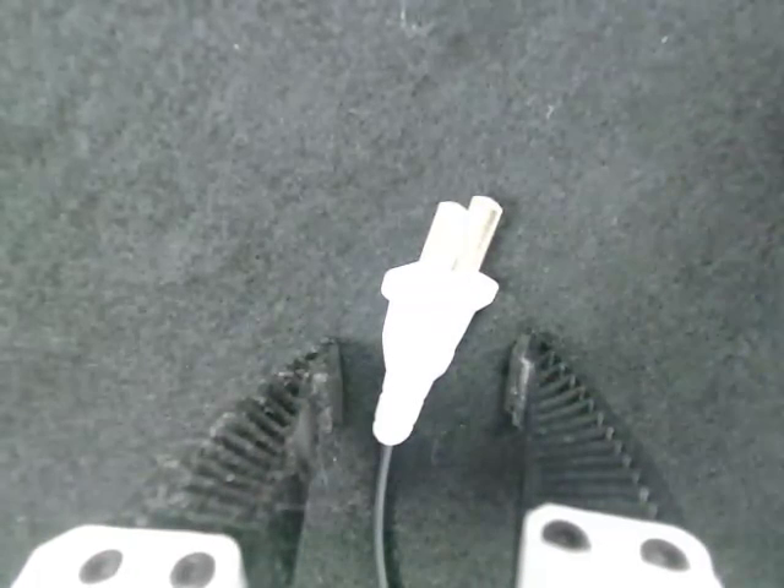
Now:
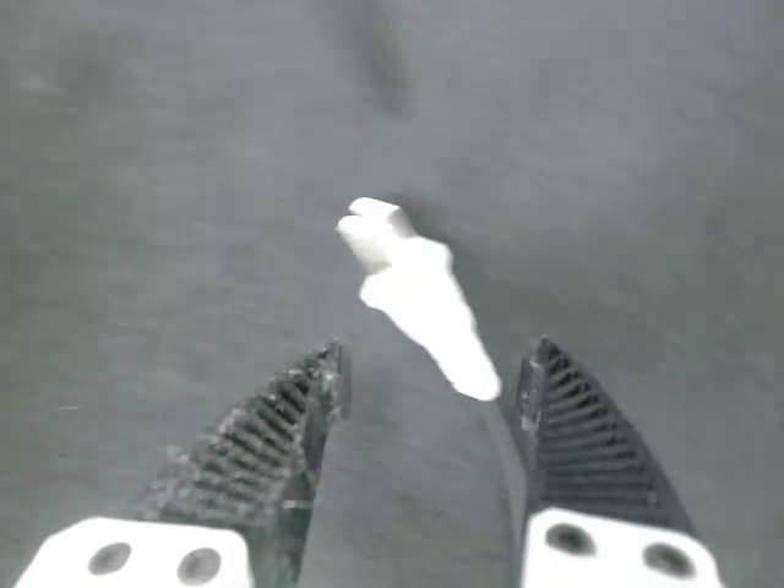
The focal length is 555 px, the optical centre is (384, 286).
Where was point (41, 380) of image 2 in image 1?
[243, 385]
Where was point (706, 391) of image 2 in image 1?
out of view
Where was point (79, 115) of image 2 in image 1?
[427, 80]
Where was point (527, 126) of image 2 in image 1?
out of view
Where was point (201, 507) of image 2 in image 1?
on the gripper
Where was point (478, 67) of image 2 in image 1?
out of view
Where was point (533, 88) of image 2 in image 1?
out of view
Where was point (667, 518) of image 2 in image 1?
on the gripper
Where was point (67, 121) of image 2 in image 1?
[410, 84]
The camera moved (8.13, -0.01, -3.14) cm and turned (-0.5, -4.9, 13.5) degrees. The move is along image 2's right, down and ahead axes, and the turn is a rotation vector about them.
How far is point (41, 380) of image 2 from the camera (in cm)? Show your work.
In image 1: (243, 385)
Lens distortion: small
With the camera's turn undone = (243, 385) rotated by (0.5, 4.9, -13.5) degrees = (318, 403)
Shift in x = 318 − 41 = 277 px
Pixels from centre = 318 − 384 = -66 px
Depth = (focal length × move right − pixels from centre × move ahead) ÷ shift = (555 × 8.13 − (-66) × (-3.14)) ÷ 277 = (4512.15 − 207.24) ÷ 277 = 4304.91 ÷ 277 = 15.5 cm
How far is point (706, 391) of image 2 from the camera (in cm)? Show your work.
In image 1: out of view, so can't triangulate
Depth by eye ≈ 15.8 cm
